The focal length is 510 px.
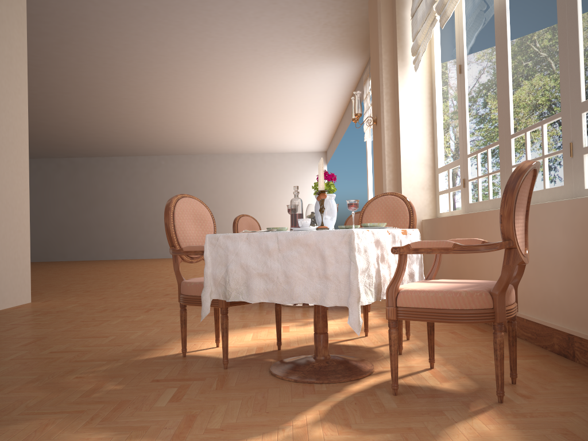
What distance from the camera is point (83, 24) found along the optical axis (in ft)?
25.5

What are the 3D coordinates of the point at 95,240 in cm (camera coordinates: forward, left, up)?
(1971, 770, -53)

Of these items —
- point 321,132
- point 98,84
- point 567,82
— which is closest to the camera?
point 567,82

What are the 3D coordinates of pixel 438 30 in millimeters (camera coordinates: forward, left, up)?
(5059, -1435, 1953)

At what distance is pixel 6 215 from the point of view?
5.31 metres

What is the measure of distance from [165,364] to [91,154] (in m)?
18.3

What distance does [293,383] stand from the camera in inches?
89.2

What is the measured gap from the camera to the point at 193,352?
2.95 meters

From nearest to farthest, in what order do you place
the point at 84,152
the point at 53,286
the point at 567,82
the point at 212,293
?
the point at 212,293
the point at 567,82
the point at 53,286
the point at 84,152

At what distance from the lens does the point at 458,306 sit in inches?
76.0

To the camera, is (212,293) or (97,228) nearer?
(212,293)

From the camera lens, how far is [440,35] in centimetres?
501

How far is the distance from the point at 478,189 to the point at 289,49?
5.92 meters

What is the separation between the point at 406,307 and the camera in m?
2.03

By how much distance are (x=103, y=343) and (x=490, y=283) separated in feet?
7.96

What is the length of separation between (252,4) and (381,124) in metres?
3.14

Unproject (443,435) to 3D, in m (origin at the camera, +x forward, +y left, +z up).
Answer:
(1.64, -0.48, -0.67)

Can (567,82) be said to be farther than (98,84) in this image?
No

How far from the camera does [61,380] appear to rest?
243 cm

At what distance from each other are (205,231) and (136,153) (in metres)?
17.1

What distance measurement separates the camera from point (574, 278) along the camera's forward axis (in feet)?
8.18

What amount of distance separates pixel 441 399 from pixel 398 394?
0.17m

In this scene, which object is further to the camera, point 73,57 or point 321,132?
point 321,132
